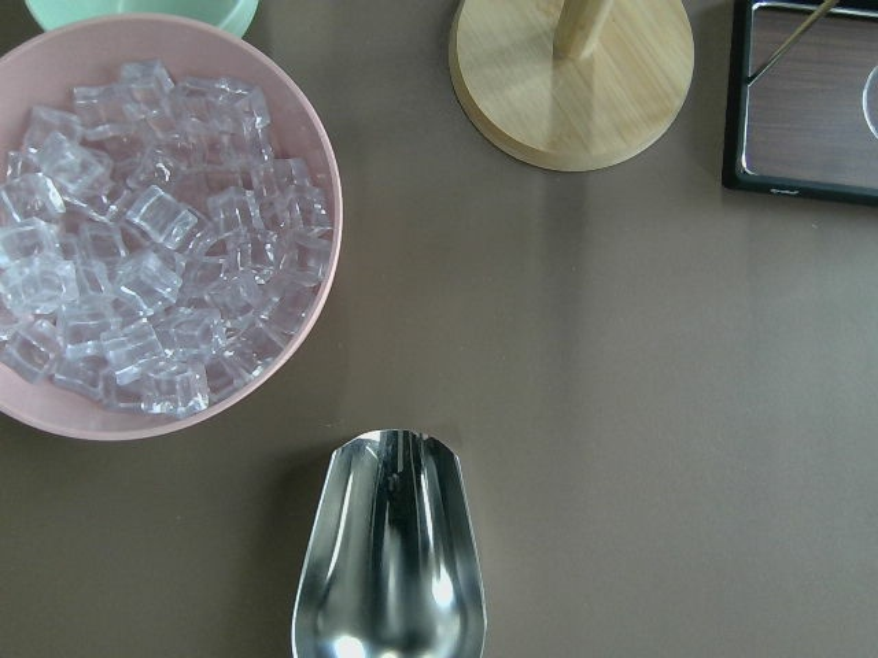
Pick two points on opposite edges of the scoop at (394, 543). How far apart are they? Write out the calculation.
True size ≈ 8.6 cm
Endpoints: (309, 543), (473, 543)
Size in pixels = 473 - 309 = 164 px
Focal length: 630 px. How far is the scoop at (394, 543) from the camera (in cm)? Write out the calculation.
Distance = focal length · true size / size in pixels = 630 · 8.6 / 164 = 33.0 cm
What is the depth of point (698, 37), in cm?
40.1
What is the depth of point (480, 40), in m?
0.386
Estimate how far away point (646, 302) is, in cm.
37.9
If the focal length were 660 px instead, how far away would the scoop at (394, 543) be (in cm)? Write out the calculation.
Distance = focal length · true size / size in pixels = 660 · 8.6 / 164 = 34.6 cm
